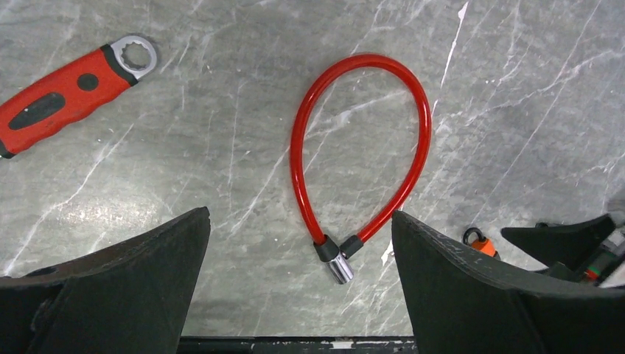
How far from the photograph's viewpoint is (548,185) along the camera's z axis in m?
0.493

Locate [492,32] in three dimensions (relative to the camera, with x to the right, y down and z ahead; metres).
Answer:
(0.222, -0.180, 0.386)

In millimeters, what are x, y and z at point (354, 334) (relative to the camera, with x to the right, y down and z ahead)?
(56, 203, 413)

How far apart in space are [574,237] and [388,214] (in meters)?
0.180

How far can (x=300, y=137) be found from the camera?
1.033 feet

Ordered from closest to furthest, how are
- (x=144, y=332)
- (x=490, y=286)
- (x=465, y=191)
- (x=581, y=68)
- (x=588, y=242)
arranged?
(x=490, y=286) < (x=144, y=332) < (x=588, y=242) < (x=465, y=191) < (x=581, y=68)

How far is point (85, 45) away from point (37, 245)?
16.9cm

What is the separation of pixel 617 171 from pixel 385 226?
48.6 centimetres

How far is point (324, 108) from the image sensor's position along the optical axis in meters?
0.328

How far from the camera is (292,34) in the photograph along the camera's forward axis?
29.9 centimetres

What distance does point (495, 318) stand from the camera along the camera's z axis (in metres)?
0.064

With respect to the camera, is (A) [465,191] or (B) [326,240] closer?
(B) [326,240]

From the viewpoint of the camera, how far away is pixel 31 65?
23.4 centimetres

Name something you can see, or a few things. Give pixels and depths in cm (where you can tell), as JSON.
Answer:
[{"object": "red cable lock", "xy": [298, 155]}, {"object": "red-handled wrench", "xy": [67, 91], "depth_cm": 23.4}]

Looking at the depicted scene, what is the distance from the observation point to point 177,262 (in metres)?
0.115

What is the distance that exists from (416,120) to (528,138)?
20.3 centimetres

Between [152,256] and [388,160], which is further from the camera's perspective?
[388,160]

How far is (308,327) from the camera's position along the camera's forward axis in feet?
1.258
